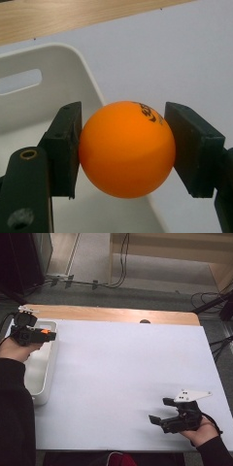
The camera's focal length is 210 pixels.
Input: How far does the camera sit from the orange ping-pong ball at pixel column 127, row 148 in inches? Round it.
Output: Approximately 3 in
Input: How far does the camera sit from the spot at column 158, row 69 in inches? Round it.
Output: Approximately 11 in
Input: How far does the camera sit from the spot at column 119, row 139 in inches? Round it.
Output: Approximately 3 in
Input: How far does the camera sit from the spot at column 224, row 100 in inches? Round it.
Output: Approximately 11 in
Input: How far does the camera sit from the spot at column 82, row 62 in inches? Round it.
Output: Approximately 6 in
